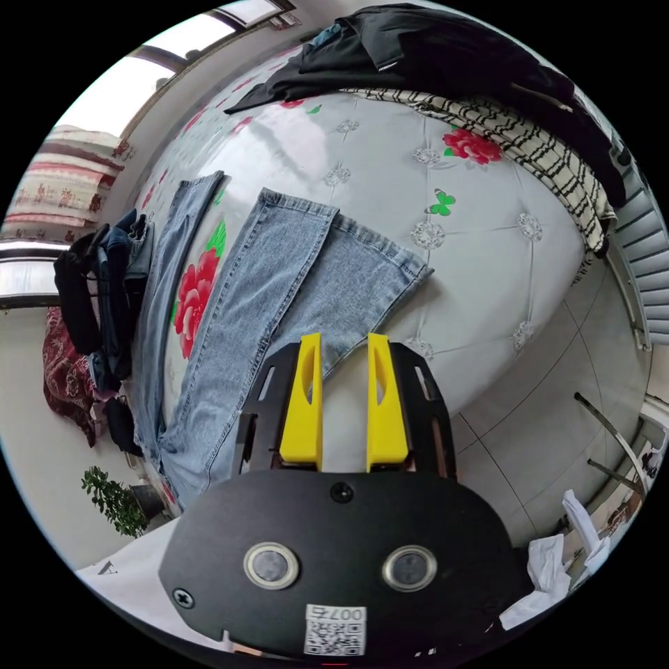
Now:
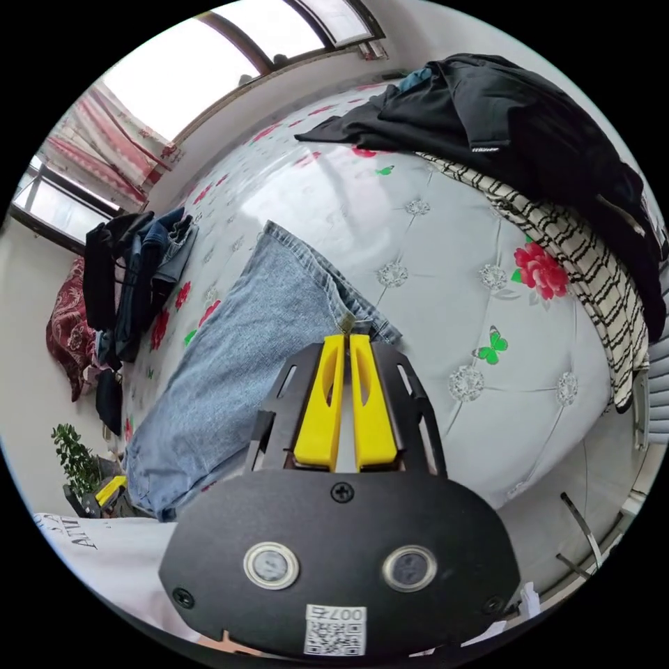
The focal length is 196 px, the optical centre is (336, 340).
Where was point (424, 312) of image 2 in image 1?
[372, 193]
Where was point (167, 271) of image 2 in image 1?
[136, 268]
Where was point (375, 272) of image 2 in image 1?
[322, 180]
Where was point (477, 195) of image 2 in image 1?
[399, 106]
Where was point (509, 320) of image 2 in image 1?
[450, 182]
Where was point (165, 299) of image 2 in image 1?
[141, 296]
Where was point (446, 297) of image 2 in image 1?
[388, 178]
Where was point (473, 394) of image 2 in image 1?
[437, 242]
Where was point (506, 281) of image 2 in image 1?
[439, 157]
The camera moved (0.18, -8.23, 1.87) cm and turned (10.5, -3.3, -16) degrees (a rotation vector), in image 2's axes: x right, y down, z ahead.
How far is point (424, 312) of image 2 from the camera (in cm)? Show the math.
In image 1: (372, 193)
Lens distortion: too large to triangulate
Depth ≈ 18.5 cm
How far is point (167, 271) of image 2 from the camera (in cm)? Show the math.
In image 1: (136, 268)
Lens distortion: too large to triangulate
Depth ≈ 41.4 cm
